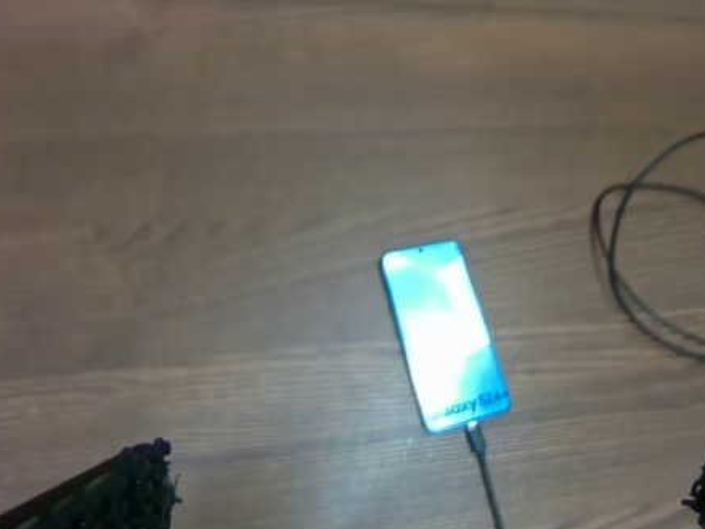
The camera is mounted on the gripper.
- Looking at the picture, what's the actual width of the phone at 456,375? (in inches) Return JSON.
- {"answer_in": 2.9}
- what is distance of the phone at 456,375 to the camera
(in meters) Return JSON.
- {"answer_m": 0.431}
